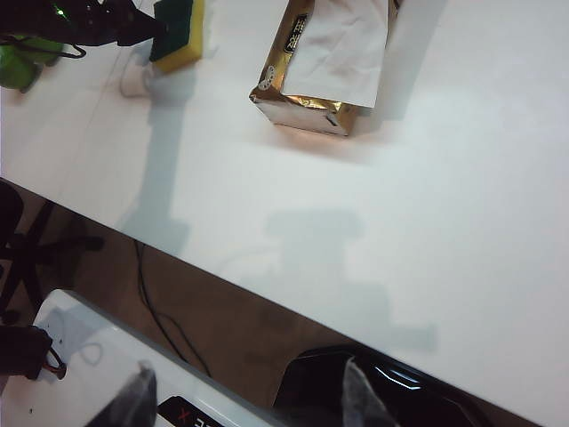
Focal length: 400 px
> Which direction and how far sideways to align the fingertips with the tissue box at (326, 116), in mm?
Right by 36 millimeters
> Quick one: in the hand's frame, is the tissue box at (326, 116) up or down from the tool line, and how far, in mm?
Down by 36 millimeters
